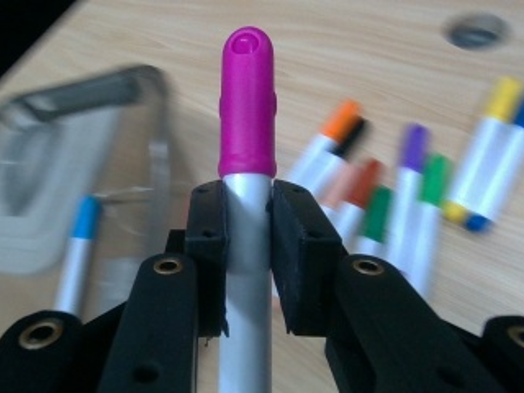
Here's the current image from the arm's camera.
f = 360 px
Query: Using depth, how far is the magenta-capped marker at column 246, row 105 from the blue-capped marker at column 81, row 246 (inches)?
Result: about 11.1in
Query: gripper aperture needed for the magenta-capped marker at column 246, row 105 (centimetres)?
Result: about 1.6cm
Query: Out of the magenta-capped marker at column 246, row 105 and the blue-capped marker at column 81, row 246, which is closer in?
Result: the magenta-capped marker
